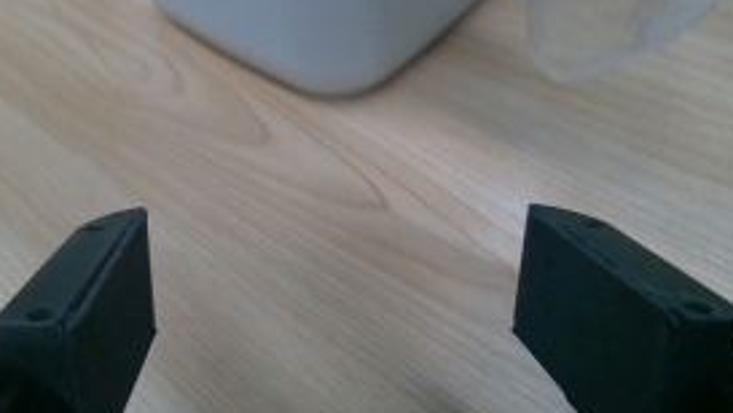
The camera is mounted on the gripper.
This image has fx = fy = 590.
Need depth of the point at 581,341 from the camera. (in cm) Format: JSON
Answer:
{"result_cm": 8.7}
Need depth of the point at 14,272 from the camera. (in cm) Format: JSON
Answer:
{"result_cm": 13.9}
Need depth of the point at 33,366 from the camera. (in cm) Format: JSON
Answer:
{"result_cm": 6.0}
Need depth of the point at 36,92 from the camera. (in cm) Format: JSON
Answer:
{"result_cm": 17.7}
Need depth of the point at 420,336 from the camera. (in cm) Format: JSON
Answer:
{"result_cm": 13.2}
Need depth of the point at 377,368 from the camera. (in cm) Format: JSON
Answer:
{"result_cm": 12.7}
